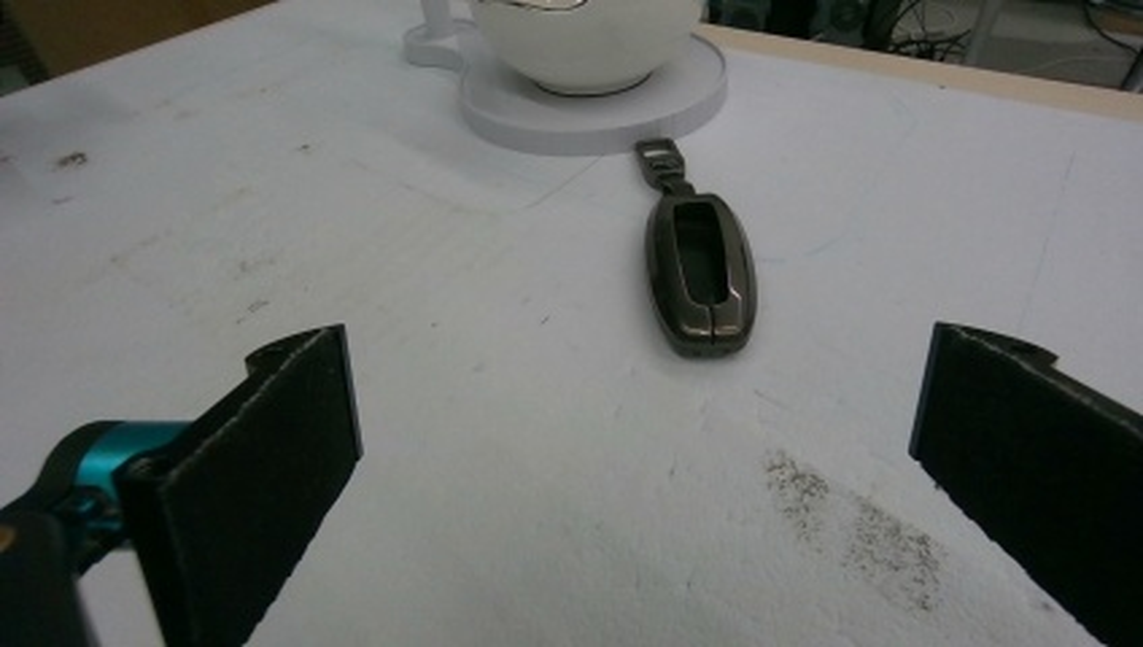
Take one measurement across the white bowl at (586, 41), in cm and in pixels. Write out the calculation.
Real span ~ 10.4 cm
Opposite edges: (491, 47), (683, 47)
Span in pixels = 683 - 491 = 192 px
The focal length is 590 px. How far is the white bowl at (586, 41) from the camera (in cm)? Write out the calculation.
Distance = focal length * real span / span in pixels = 590 * 10.4 / 192 = 32.0 cm
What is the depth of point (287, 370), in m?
0.075
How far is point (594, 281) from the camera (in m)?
0.243
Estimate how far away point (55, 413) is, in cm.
21.6
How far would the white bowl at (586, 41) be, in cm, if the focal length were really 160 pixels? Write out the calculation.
Distance = focal length * real span / span in pixels = 160 * 10.4 / 192 = 8.7 cm
